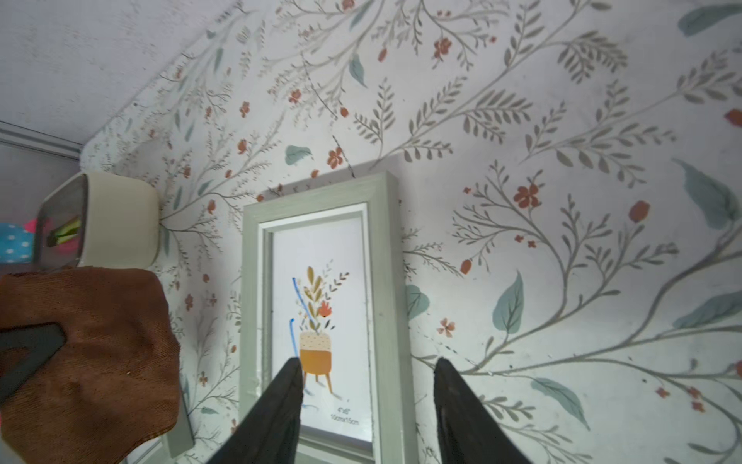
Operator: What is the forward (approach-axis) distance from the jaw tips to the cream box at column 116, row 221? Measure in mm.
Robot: 209 millimeters
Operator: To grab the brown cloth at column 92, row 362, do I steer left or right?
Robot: left
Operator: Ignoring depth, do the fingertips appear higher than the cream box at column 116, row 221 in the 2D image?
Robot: no
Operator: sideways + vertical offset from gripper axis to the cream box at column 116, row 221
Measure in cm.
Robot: 29.7 centimeters left; 4.2 centimeters down
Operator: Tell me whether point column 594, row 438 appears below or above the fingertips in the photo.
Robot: below
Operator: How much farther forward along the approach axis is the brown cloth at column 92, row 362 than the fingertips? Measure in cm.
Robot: 5.7 centimeters
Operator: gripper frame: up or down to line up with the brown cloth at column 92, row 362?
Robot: down
